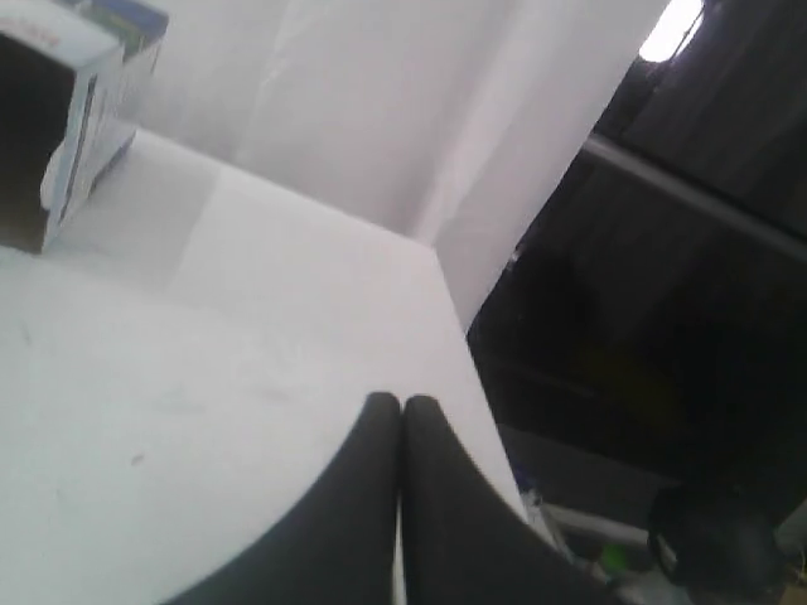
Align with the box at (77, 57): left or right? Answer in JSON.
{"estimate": "left"}
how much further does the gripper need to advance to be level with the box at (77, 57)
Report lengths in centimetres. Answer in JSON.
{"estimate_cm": 32.5}
